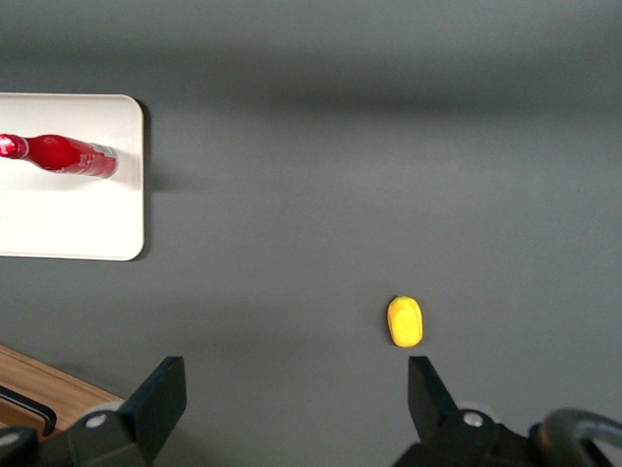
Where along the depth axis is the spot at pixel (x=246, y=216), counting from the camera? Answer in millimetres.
About 610 millimetres.
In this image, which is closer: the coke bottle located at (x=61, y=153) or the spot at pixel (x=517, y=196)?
That's the coke bottle located at (x=61, y=153).
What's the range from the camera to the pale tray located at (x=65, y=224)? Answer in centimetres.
Around 62.7 centimetres.
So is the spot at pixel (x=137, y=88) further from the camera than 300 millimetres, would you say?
Yes.
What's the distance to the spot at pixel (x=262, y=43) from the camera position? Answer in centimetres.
I'd estimate 58.7 centimetres.
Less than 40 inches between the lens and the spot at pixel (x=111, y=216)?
Yes.
